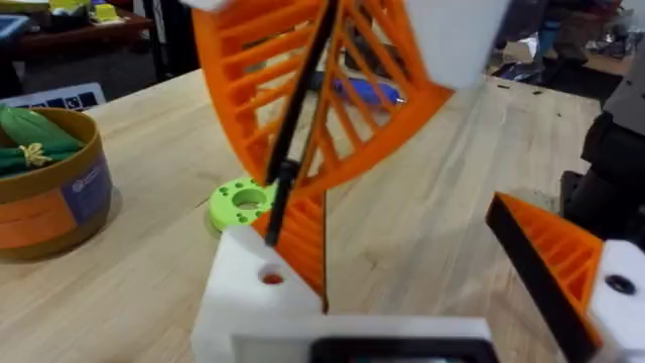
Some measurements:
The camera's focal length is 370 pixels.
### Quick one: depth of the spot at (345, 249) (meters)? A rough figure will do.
about 0.39 m

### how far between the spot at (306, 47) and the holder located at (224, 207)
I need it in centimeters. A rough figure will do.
about 30 cm

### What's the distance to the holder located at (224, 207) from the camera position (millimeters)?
about 400 mm

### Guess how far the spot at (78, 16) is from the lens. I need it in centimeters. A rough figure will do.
about 127 cm

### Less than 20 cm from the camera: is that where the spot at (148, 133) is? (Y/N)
N

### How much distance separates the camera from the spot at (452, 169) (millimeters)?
about 536 mm

